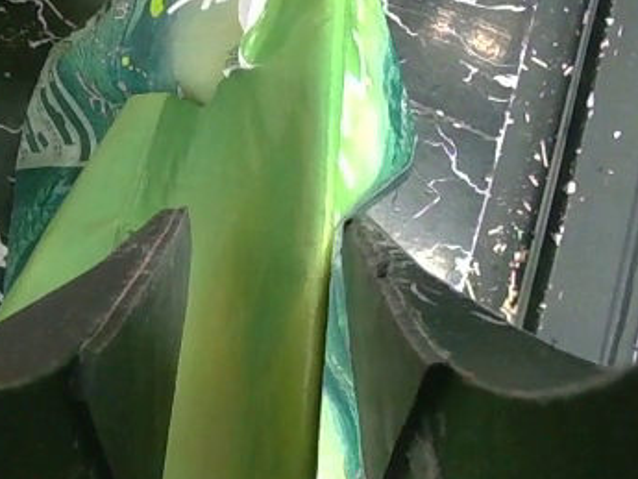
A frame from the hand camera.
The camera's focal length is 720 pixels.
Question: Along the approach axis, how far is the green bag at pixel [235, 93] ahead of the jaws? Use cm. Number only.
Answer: 2.9

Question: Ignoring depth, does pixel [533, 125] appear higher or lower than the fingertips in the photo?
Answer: higher

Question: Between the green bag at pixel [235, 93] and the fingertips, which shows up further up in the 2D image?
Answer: the green bag at pixel [235, 93]

